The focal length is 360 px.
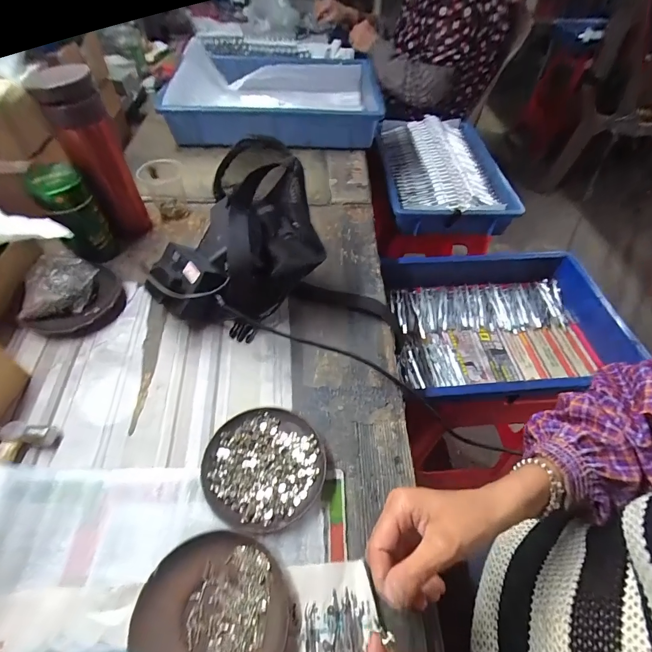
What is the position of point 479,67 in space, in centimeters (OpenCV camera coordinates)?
(45.2, -76.4, 105.7)

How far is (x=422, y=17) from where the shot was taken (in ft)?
3.475

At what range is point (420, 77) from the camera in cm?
104.0

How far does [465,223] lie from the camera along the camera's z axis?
32.04 inches

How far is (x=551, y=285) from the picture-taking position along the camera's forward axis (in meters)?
0.724

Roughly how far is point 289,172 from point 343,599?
0.432 m

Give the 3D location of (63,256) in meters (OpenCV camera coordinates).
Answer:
(-0.331, -0.087, 0.451)

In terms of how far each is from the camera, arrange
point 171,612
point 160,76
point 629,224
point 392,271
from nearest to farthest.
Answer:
point 171,612
point 392,271
point 160,76
point 629,224

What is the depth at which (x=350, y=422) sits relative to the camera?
398mm

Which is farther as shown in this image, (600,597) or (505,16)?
(505,16)

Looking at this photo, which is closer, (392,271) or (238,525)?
(238,525)

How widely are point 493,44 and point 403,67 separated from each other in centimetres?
26.3

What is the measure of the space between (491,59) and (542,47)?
870 mm

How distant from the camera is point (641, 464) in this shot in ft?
1.005

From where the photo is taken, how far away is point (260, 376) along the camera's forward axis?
1.390 ft

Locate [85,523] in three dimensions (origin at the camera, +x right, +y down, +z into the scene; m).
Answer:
(-0.219, 0.180, 0.326)

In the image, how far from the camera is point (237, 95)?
0.797 meters

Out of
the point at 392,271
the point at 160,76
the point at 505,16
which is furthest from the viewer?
the point at 505,16

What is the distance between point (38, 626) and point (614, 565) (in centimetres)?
46.2

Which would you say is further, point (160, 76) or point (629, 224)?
point (629, 224)

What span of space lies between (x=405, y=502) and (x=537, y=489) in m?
0.113

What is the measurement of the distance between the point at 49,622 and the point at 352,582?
24.1 cm

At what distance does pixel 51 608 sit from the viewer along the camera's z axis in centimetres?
28.6
